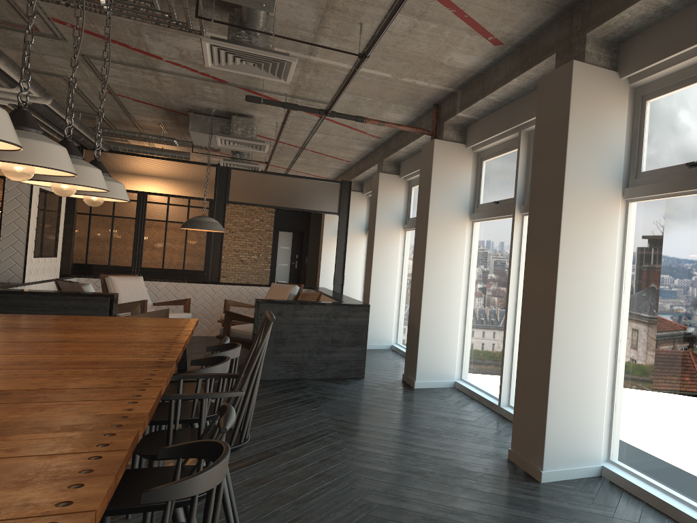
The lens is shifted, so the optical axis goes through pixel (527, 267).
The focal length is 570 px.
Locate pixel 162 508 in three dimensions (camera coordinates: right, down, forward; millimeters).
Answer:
(-1187, 784, 1841)

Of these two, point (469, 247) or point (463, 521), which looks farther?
point (469, 247)

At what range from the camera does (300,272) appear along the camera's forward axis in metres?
16.8

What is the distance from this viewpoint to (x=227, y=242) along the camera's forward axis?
1364cm

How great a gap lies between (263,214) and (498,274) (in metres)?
10.5

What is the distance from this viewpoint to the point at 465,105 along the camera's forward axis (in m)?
5.59

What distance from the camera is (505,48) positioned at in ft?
15.0

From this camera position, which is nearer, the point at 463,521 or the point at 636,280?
the point at 463,521

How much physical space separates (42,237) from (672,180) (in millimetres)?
6977

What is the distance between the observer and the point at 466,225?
6.25 meters

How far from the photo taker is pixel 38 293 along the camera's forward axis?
504 cm

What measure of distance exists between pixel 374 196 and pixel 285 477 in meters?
5.97

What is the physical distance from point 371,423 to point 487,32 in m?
3.20

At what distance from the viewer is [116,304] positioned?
5413 mm

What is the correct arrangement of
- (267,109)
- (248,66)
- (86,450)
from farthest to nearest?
(267,109) > (248,66) > (86,450)

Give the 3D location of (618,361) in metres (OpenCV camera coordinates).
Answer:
(0.61, 0.64, 3.83)

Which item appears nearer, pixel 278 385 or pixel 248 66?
pixel 248 66

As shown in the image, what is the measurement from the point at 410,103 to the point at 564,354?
3.92 meters

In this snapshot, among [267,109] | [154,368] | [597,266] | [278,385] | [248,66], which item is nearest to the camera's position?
[154,368]

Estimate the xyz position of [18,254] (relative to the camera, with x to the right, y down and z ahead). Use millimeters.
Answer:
(-5283, -133, 5865)

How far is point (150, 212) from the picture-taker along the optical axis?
9.80 meters

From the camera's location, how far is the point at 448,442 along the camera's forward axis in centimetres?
423

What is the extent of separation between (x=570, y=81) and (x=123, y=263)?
9422 mm
